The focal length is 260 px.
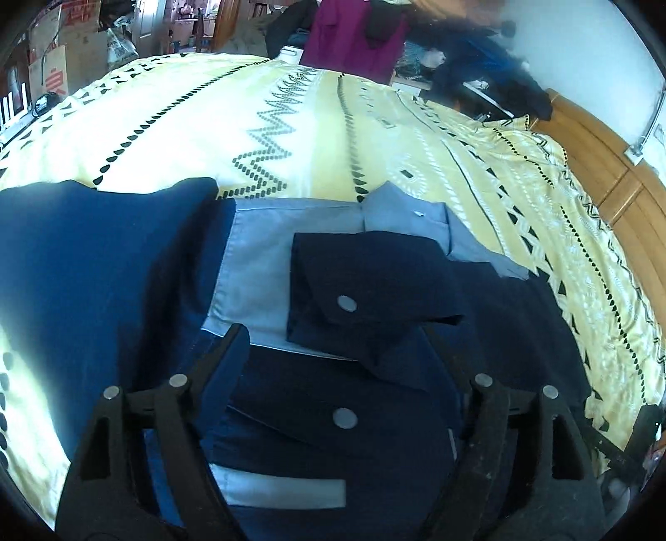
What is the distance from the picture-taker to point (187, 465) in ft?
0.139

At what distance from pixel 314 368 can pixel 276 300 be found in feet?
0.178

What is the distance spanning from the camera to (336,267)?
0.200 meters

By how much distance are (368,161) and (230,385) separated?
350mm

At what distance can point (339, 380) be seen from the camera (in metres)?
0.154

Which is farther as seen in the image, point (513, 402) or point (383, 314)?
point (383, 314)

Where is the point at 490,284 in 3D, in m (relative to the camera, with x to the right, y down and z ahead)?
(0.182, 0.007, 0.252)

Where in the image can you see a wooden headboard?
(615, 166)

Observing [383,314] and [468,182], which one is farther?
[468,182]

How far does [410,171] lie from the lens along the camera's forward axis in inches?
14.92

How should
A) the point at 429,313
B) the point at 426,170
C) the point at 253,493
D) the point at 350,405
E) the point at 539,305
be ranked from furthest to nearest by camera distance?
the point at 426,170, the point at 539,305, the point at 429,313, the point at 350,405, the point at 253,493

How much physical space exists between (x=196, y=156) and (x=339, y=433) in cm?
30.4

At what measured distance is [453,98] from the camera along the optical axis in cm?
94.3

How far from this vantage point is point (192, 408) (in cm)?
6.3

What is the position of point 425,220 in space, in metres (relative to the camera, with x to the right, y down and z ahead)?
(0.117, -0.069, 0.293)

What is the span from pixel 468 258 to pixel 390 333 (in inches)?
6.52

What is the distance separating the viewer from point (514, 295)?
0.839 feet

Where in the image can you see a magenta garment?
(354,37)

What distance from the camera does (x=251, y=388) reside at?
0.136 meters

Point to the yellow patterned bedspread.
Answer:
(207, 116)
